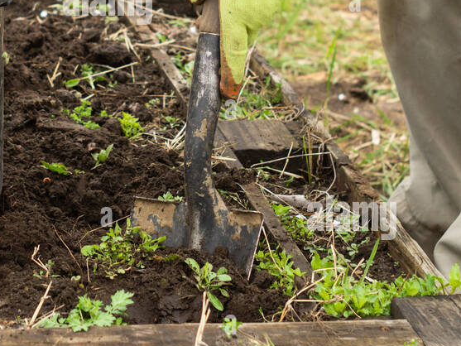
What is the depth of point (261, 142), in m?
2.486
